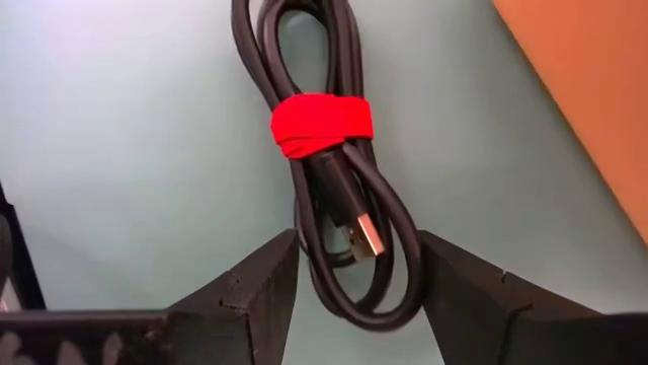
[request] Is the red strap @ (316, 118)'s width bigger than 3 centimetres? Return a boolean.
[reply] False
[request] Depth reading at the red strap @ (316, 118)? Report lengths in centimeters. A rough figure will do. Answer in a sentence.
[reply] Its depth is about 10 centimetres.
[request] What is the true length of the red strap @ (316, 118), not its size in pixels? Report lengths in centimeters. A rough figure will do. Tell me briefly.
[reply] Maybe 3 centimetres.
